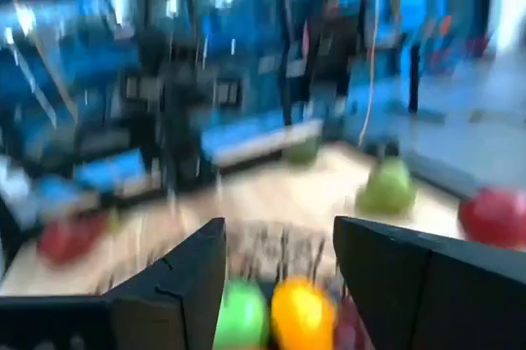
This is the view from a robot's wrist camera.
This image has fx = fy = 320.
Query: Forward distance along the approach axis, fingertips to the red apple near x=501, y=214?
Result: ~8.7 inches
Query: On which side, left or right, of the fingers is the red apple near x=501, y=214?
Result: right
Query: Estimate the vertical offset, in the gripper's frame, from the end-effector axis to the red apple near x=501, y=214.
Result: 4.4 inches down
